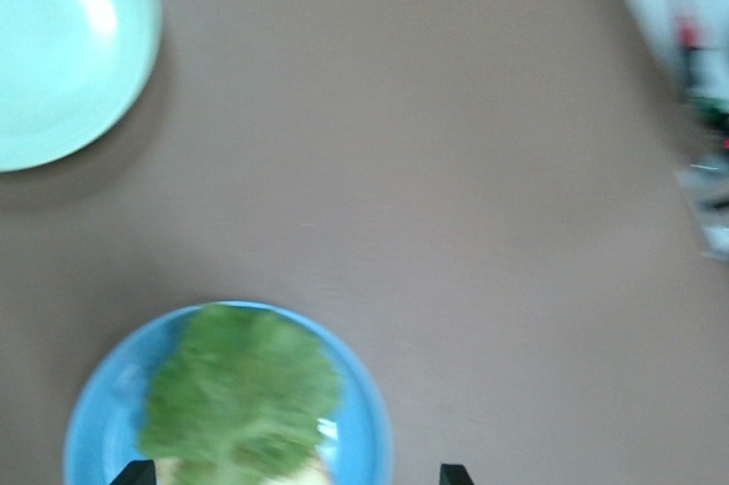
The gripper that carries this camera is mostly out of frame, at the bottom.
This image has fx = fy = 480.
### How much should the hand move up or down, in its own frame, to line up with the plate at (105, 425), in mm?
It's 34 mm down in the gripper's frame.

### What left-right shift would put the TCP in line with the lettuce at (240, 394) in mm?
For the lettuce: 45 mm left.

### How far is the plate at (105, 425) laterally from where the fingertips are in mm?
Looks like 130 mm left.

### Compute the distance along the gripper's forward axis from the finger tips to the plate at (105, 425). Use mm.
132 mm.

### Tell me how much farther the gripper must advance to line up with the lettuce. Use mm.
That'd be 132 mm.

